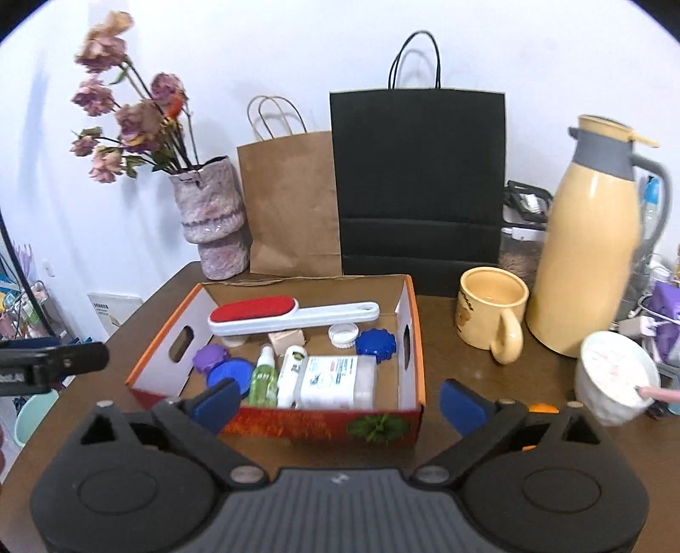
How far would I have to move to get from pixel (453,312) to pixel (521,221) in a straight line? In m, please.
0.179
I need to know: is pixel (156,236) nearer the camera than pixel (352,134) is? Yes or no?
no
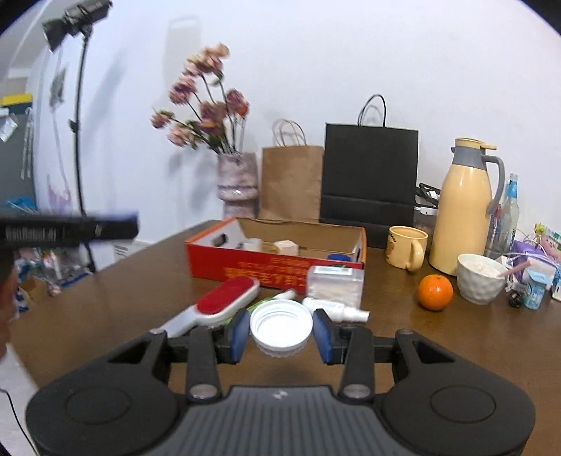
How far would I have to move to get from pixel (83,325) to pixel (497,343) in a straight line? In m, please.
0.651
I need to know: is pixel (497,343) nearer the camera than pixel (223,95) is? Yes or no?
yes
